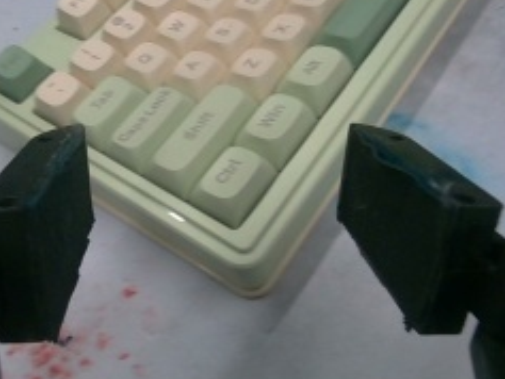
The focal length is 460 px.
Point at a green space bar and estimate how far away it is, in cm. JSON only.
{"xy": [359, 22], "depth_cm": 15.6}
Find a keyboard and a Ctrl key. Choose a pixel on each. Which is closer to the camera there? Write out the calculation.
Keyboard: pixel (231, 43), depth ≈ 16.3 cm
Ctrl key: pixel (231, 188), depth ≈ 13.3 cm
Compare the depths: 13.3 < 16.3
Answer: Ctrl key
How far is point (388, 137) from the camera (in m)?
0.096
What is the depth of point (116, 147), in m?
0.152
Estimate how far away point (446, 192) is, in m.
0.076
